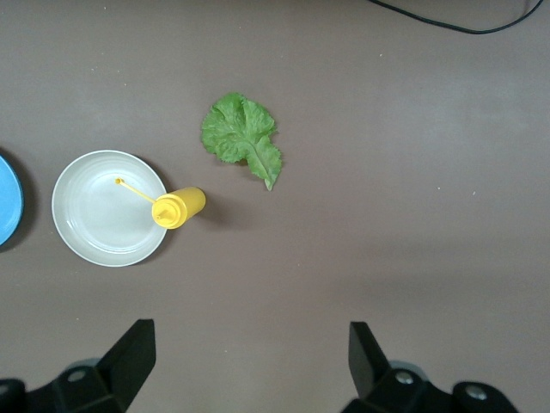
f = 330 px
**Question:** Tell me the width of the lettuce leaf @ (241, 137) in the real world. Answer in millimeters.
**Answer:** The lettuce leaf @ (241, 137): about 104 millimeters.

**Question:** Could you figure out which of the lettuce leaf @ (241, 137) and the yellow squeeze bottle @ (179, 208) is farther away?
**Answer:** That's the lettuce leaf.

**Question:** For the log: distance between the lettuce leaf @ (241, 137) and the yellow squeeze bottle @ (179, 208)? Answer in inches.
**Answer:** Roughly 7.3 inches in a straight line.

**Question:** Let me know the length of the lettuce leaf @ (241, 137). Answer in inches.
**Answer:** Approximately 5.8 inches.

